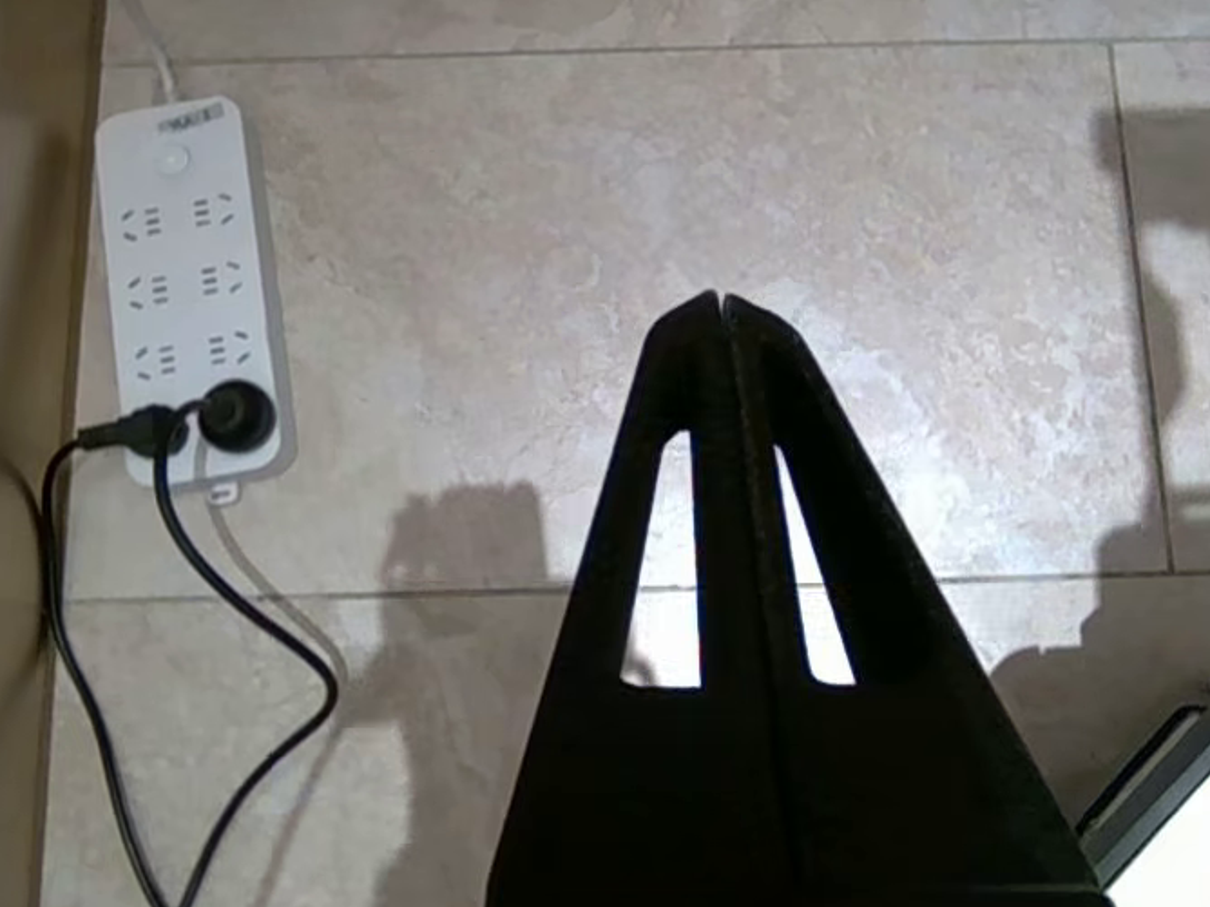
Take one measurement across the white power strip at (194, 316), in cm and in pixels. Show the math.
Actual span ≈ 22.6 cm
Opposite edges: (170, 104), (214, 482)
Span in pixels = √((214 - 170)² + (482 - 104)²) = 381 px
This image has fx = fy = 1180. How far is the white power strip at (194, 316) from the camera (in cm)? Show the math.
Depth = focal length × actual span / span in pixels = 1180 × 22.6 / 381 = 70.0 cm
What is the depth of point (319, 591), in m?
0.672
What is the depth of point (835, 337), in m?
0.701
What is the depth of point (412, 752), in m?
0.655
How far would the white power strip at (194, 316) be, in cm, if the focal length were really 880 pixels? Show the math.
Depth = focal length × actual span / span in pixels = 880 × 22.6 / 381 = 52.2 cm
